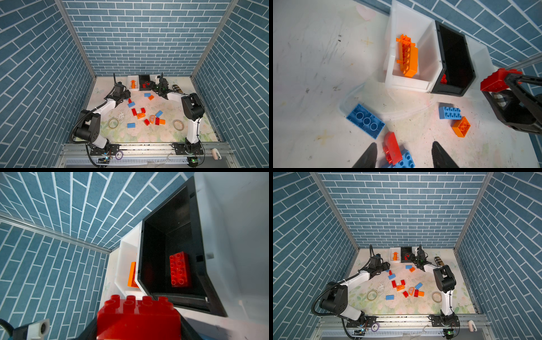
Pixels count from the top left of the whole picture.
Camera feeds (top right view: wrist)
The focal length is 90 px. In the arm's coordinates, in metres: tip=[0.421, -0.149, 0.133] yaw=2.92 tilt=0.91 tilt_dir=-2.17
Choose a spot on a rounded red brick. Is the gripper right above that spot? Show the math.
Rounded red brick: pixel (391, 146)
Going straight down, the gripper lands at: (380, 135)
Gap right in the image ≈ 0.016 m
Gap up in the image ≈ -0.016 m
Image right, in the arm's axes = (cos(yaw), sin(yaw)) = (cos(2.92), sin(2.92)) = (-0.976, 0.220)
Image up, in the arm's axes = (-sin(yaw), cos(yaw)) = (-0.220, -0.976)
Move = gap right × image right + gap up × image up = 0.016 × (-0.976, 0.220) + (-0.016) × (-0.220, -0.976) = (-0.012, 0.019) m
Goal = tip + move = (0.421, -0.149) + (-0.012, 0.019) = (0.409, -0.130) m
Distance to move = √((-0.012)² + 0.019²) = 0.022 m
Lined up (within 0.02 m)? 0.022 ≥ 0.02, so no
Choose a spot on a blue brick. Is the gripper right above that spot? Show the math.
Blue brick: pixel (449, 112)
Going straight down, the gripper lands at: (380, 135)
Gap right in the image ≈ 0.186 m
Gap up in the image ≈ 0.050 m
Image right, in the arm's axes = (cos(yaw), sin(yaw)) = (cos(2.92), sin(2.92)) = (-0.976, 0.220)
Image up, in the arm's axes = (-sin(yaw), cos(yaw)) = (-0.220, -0.976)
Move = gap right × image right + gap up × image up = 0.186 × (-0.976, 0.220) + 0.050 × (-0.220, -0.976) = (-0.193, -0.008) m
Goal = tip + move = (0.421, -0.149) + (-0.193, -0.008) = (0.228, -0.157) m
Distance to move = √((-0.193)² + (-0.008)²) = 0.193 m
Lined up (within 0.02 m)? 0.193 ≥ 0.02, so no
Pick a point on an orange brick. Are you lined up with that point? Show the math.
Orange brick: pixel (461, 127)
Going straight down, the gripper lands at: (380, 135)
Gap right in the image ≈ 0.226 m
Gap up in the image ≈ 0.014 m
Image right, in the arm's axes = (cos(yaw), sin(yaw)) = (cos(2.92), sin(2.92)) = (-0.976, 0.220)
Image up, in the arm's axes = (-sin(yaw), cos(yaw)) = (-0.220, -0.976)
Move = gap right × image right + gap up × image up = 0.226 × (-0.976, 0.220) + 0.014 × (-0.220, -0.976) = (-0.224, 0.036) m
Goal = tip + move = (0.421, -0.149) + (-0.224, 0.036) = (0.197, -0.113) m
Distance to move = √((-0.224)² + 0.036²) = 0.227 m
Lined up (within 0.02 m)? 0.227 ≥ 0.02, so no
